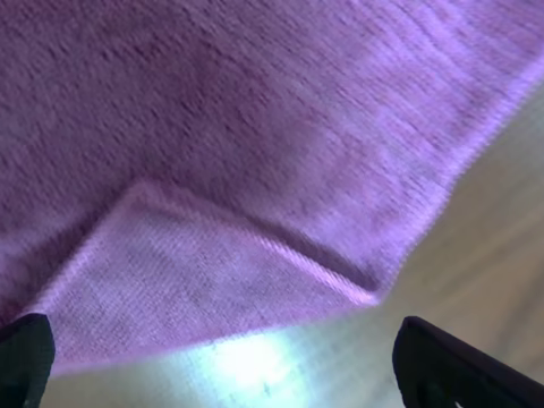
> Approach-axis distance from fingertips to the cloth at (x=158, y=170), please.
Approx. 53 mm
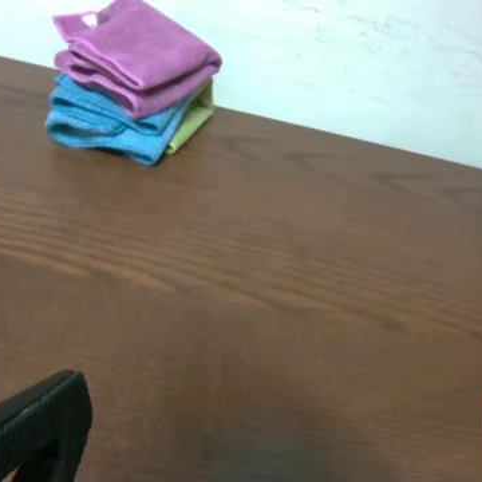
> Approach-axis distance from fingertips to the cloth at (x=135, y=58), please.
Approx. 377 mm
